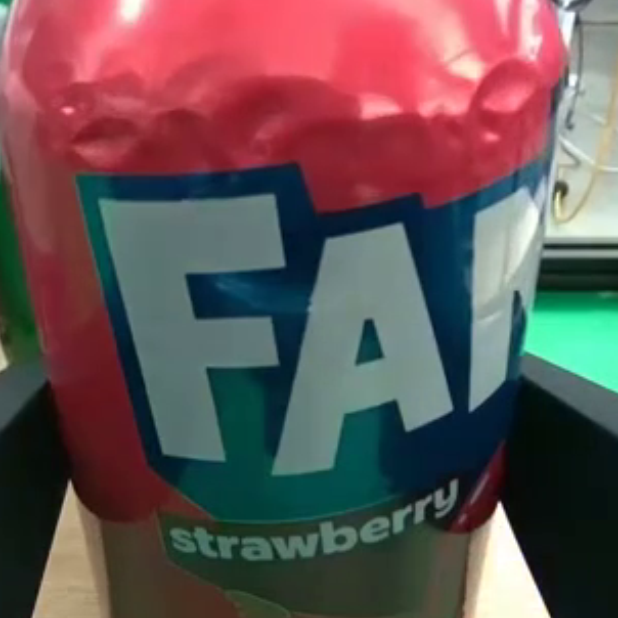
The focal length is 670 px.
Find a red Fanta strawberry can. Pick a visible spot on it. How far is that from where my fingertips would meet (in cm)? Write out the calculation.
Where the fingertips would meet: pixel (292, 376), depth ~ 10.9 cm
Red Fanta strawberry can: pixel (281, 307), depth ~ 6.3 cm
Forward = object depth - fingertip depth = 6.3 - 10.9 = -4.6 cm
Right of the fingertips ~ -0.6 cm
Down from the fingertips ~ -1.4 cm
Total distance = sqrt(forward**2 + right**2 + down**2) = sqrt((-4.6)**2 + (-0.6)**2 + (-1.4)**2) = 4.8 cm
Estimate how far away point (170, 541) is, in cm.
7.6
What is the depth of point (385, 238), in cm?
6.1
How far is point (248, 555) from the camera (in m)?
0.074
